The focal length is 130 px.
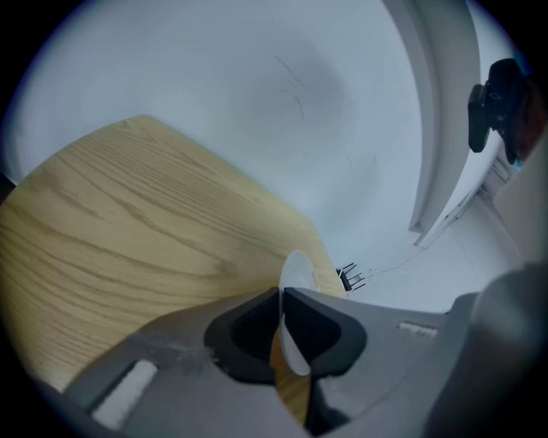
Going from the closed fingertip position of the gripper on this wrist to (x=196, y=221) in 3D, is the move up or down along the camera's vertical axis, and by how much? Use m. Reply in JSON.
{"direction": "up", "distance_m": 0.054}

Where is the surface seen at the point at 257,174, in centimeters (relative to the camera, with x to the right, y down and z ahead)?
(-5.0, -12.7, 33.0)

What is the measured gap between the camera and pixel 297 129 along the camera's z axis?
26.2 centimetres

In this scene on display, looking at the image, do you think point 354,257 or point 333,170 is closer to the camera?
point 333,170

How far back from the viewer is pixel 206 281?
0.382 feet

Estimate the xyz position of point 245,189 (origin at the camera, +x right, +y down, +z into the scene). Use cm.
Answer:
(-6.7, -7.0, 27.3)

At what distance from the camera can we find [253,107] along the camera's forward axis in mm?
210

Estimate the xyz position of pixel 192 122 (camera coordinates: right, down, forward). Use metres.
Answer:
(-0.174, -0.205, 0.201)

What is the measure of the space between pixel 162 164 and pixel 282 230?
0.839 ft

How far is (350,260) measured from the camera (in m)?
1.11

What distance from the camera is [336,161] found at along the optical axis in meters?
0.34

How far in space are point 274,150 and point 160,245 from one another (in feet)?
0.97

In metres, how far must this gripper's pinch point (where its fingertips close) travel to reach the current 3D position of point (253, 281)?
0.07

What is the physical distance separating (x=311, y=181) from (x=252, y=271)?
0.32m

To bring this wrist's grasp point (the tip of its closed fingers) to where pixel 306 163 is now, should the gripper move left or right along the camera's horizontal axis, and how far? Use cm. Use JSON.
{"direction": "right", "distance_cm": 7.7}

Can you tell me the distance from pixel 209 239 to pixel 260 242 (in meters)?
0.09

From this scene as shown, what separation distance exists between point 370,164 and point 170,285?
21.83 inches

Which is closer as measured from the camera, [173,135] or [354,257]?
[173,135]

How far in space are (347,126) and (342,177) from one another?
16.4 cm

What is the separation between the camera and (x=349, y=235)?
714mm

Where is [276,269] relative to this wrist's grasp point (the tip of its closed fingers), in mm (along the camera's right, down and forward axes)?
(-7, 26, 97)

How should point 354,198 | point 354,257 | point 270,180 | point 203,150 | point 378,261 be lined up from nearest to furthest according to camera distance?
point 203,150 → point 270,180 → point 354,198 → point 354,257 → point 378,261

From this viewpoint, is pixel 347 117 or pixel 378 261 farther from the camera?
pixel 378 261

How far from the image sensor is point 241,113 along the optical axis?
215 millimetres

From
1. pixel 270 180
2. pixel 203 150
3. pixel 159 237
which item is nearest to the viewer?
pixel 159 237

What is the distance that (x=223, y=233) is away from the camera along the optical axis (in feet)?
0.55

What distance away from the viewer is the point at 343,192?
1.451 ft
